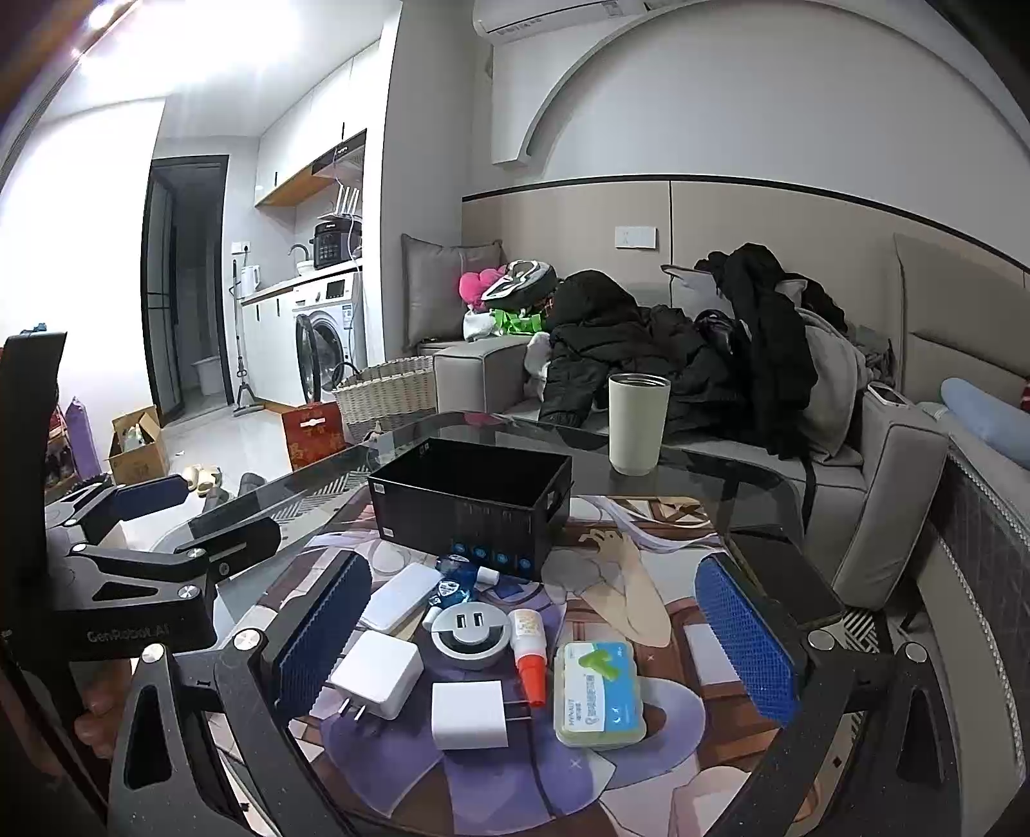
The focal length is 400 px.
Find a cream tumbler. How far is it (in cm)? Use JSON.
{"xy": [636, 422], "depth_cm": 51.0}
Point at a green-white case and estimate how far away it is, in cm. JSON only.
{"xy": [600, 693], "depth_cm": 20.9}
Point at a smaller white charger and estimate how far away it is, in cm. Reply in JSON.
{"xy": [469, 715], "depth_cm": 18.6}
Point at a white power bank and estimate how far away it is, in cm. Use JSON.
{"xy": [400, 595], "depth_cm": 30.9}
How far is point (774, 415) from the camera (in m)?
0.780
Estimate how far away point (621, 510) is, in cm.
45.0
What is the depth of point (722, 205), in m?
1.186
